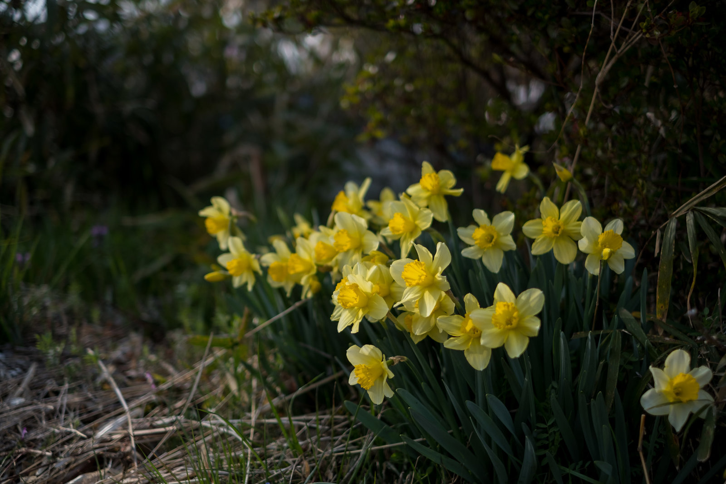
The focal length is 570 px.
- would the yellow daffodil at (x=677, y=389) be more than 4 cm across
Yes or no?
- yes
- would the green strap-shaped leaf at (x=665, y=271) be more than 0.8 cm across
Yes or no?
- yes
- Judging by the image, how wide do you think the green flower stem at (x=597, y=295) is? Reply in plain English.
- The breadth of the green flower stem at (x=597, y=295) is about 0.6 cm.
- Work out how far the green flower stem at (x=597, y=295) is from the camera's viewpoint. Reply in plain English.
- The distance between the lens and the green flower stem at (x=597, y=295) is 73.1 cm.
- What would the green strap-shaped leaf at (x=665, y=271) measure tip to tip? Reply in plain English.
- The actual length of the green strap-shaped leaf at (x=665, y=271) is close to 13.3 cm.
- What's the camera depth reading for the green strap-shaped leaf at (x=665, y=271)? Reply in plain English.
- The green strap-shaped leaf at (x=665, y=271) is at a depth of 73.6 cm.
